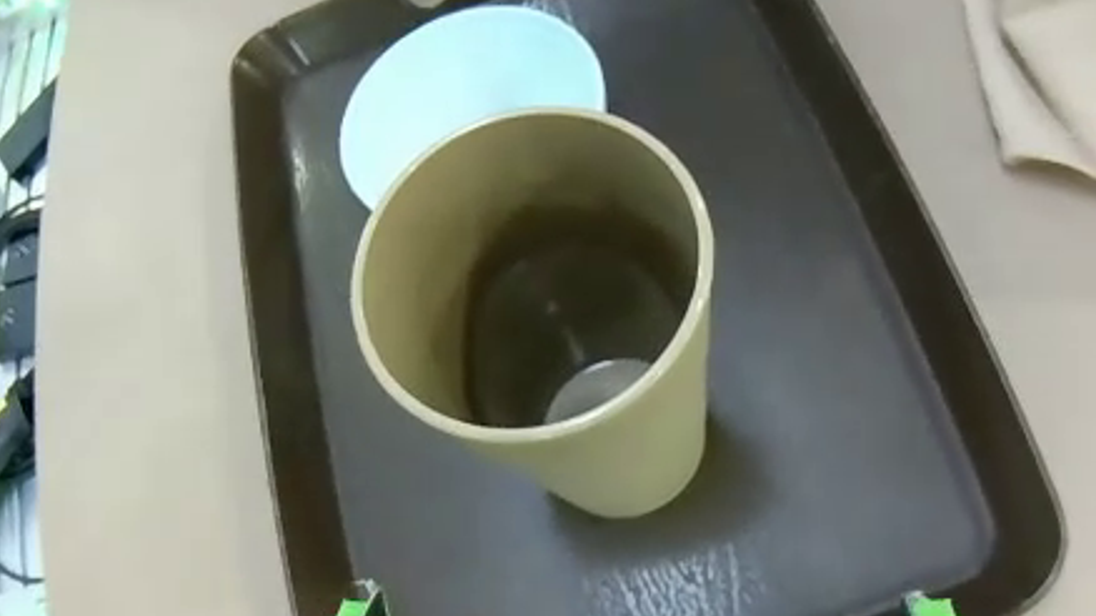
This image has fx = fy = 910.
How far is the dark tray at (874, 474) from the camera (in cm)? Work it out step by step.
Real size ~ 29.0 cm
Edge pixels: (277, 496), (908, 180)
Apparent size = sqrt((908 - 277)**2 + (496 - 180)**2) = 706 px
Distance from the camera = focal length * real size / apparent size = 910 * 29.0 / 706 = 37.4 cm
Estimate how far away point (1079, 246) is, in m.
0.36
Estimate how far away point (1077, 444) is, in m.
0.33
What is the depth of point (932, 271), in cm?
34.4
